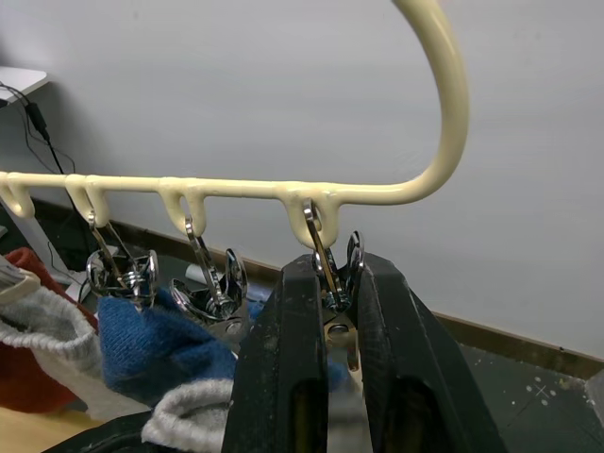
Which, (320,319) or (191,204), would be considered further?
(191,204)

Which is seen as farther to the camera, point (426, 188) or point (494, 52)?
point (494, 52)

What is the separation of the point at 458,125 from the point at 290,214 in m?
0.045

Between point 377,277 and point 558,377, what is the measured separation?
110.4cm

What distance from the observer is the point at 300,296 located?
76 millimetres

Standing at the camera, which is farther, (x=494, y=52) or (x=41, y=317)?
(x=494, y=52)

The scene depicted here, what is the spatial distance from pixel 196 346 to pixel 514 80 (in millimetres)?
597

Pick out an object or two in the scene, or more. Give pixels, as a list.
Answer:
- light grey sock (46, 326)

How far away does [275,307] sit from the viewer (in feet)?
0.248

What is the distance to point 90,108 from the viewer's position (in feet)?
2.875

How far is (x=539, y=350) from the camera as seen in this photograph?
0.885m

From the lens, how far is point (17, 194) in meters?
0.128

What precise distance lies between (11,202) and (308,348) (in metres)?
0.127

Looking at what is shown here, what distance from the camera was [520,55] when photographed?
20.39 inches

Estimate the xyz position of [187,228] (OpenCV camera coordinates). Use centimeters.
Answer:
(-3.6, 0.1, 11.4)

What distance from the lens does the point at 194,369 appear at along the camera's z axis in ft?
0.416

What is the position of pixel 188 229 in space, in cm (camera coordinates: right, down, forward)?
(-3.5, 0.2, 11.4)

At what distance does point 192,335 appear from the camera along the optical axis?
129 mm
